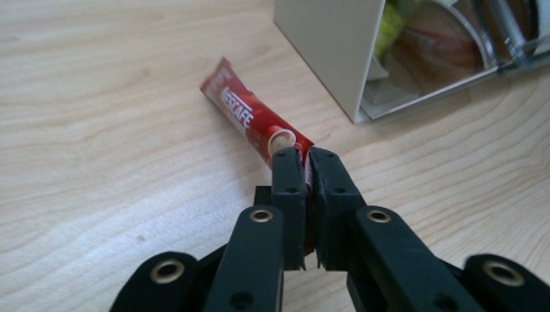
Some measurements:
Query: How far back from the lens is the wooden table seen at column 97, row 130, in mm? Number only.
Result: 163
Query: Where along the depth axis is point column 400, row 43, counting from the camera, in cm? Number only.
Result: 15.5
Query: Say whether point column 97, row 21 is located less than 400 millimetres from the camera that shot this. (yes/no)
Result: yes
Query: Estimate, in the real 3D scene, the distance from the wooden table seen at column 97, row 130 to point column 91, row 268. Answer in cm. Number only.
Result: 7.8
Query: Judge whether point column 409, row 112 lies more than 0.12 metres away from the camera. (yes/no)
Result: yes
